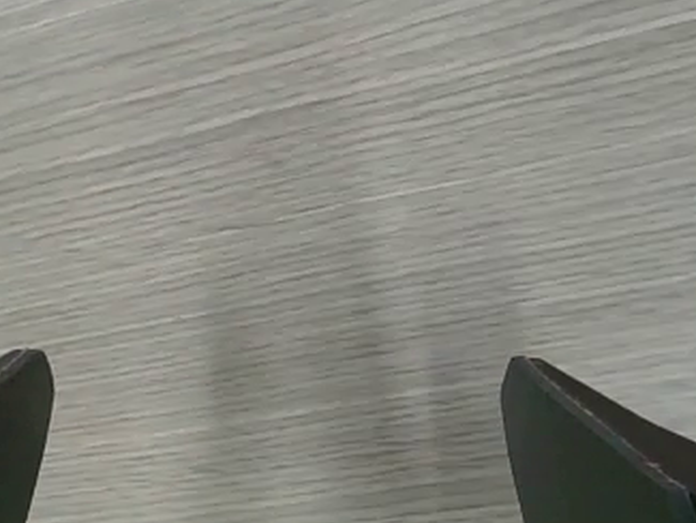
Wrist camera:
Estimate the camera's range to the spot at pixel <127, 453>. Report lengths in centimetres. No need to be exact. 23 centimetres
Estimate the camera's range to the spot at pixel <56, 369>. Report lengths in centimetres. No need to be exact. 24 centimetres
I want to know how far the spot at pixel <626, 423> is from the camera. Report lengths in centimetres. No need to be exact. 11 centimetres
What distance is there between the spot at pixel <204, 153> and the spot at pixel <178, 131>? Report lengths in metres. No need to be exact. 0.01 metres
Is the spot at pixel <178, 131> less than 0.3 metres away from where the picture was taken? yes
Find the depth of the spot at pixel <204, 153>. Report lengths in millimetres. 240 millimetres
